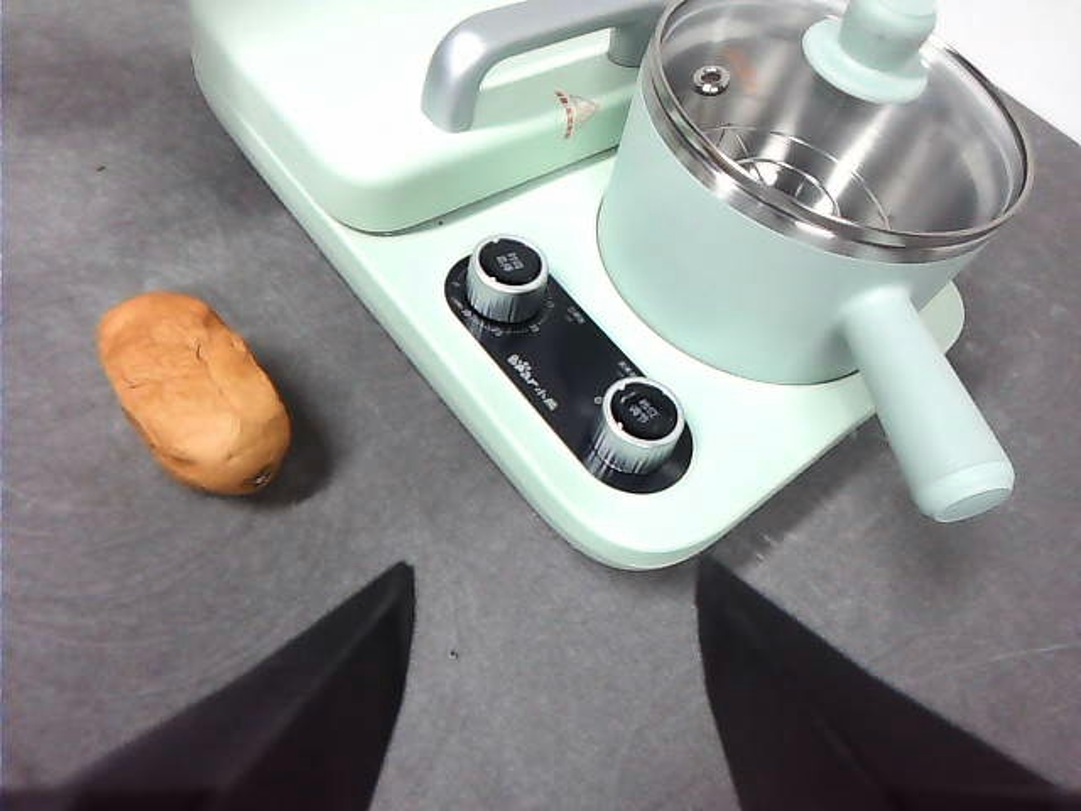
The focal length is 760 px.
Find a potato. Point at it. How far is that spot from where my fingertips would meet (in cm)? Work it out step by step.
Where the fingertips would meet: pixel (560, 586), depth ≈ 12.3 cm
Potato: pixel (196, 396), depth ≈ 28.9 cm
Ahead = object depth − fingertip depth = 28.9 − 12.3 = 16.6 cm
Right of the fingertips ≈ -13.6 cm
Down from the fingertips ≈ -3.2 cm
Total distance = √(ahead² + right² + down²) = √(16.6² + (-13.6)² + (-3.2)²) = 21.7 cm
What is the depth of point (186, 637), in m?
0.284
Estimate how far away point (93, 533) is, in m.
0.298
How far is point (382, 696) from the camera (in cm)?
10.4
